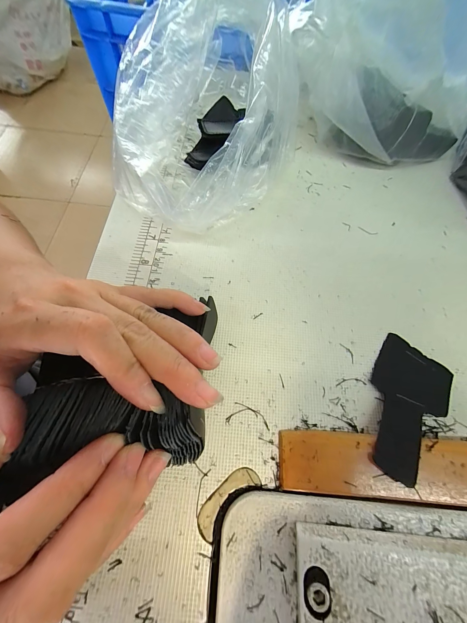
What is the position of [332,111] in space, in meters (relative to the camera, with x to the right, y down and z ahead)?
(0.088, -0.177, 0.226)

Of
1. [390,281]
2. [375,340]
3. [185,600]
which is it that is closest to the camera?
[185,600]

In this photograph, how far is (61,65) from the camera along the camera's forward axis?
143.5 cm

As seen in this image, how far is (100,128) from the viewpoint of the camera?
1.293m

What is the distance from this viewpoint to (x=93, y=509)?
9.2 cm

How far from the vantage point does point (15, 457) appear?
10.4 cm

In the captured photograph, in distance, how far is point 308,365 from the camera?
7.04 inches

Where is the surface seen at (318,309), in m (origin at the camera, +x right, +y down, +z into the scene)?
(0.065, -0.002, 0.197)

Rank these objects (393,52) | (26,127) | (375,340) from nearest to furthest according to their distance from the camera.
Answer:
(375,340)
(393,52)
(26,127)

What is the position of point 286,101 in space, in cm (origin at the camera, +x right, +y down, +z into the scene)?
(4.4, -17.4, 21.1)

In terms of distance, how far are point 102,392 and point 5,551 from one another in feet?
0.184

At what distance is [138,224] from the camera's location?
0.704 ft

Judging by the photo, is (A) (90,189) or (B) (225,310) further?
(A) (90,189)

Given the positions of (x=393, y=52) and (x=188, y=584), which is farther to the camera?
(x=393, y=52)

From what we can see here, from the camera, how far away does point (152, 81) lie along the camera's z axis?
209 mm

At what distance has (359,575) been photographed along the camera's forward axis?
11.9cm

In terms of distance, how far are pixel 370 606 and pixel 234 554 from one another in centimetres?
6.4

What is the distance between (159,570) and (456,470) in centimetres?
16.8

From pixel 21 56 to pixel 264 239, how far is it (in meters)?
1.926

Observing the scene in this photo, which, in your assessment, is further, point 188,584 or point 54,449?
point 188,584

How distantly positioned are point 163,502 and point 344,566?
0.096 m

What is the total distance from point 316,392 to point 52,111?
1.962 metres

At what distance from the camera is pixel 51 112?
138.6 cm
